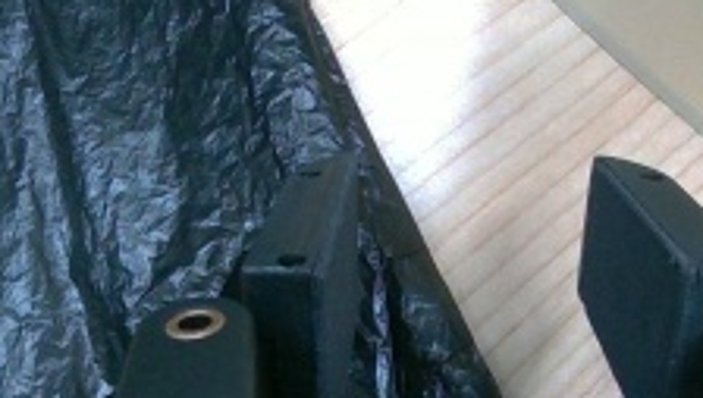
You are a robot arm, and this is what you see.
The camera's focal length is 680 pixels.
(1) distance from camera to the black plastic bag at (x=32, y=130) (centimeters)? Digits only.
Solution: 13.9
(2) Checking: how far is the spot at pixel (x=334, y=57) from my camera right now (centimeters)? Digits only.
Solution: 14.0
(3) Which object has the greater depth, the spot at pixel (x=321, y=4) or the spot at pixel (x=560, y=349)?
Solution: spot at pixel (x=321, y=4)
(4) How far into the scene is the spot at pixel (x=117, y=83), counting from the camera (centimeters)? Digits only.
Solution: 14.1
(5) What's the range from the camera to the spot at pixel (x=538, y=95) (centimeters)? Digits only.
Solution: 13.9
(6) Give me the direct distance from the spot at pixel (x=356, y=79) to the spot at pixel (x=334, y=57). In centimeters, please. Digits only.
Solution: 0.7
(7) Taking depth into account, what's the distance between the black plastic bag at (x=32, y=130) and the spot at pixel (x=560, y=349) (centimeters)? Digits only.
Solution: 10.9
